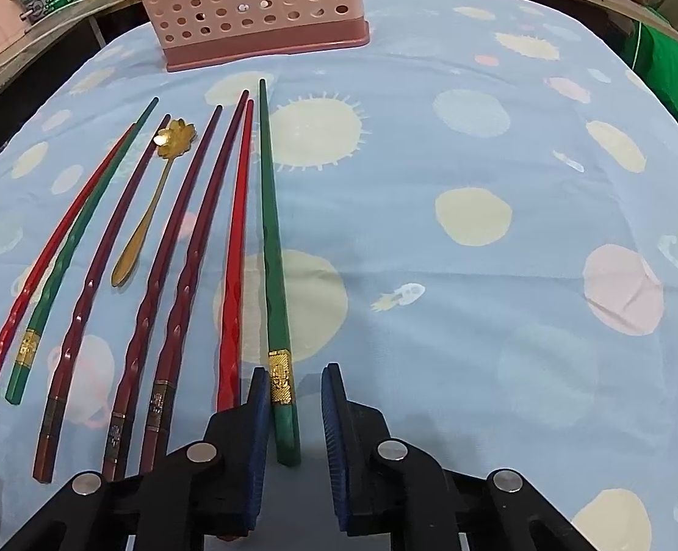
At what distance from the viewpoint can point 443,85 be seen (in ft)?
0.719

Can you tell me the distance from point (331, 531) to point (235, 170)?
0.568 feet

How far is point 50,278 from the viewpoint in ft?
0.536

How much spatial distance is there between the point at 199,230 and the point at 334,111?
0.357ft

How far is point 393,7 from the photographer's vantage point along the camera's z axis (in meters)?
0.324

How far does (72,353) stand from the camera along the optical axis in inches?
5.43

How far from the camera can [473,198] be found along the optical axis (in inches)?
6.52

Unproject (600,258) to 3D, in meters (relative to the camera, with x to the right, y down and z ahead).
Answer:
(0.120, -0.009, 0.143)

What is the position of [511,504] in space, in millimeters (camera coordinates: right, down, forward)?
(36, 45, 60)

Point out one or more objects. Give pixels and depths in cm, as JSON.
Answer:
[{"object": "green chopstick", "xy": [271, 243], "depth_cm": 15.9}]

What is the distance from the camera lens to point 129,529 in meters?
0.056

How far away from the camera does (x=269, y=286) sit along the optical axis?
0.487ft

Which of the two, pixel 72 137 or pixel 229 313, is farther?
pixel 72 137

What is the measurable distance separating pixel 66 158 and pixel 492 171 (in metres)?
0.295

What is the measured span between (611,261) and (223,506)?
0.578ft

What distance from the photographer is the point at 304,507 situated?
104 millimetres

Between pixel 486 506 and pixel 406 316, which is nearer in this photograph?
pixel 486 506
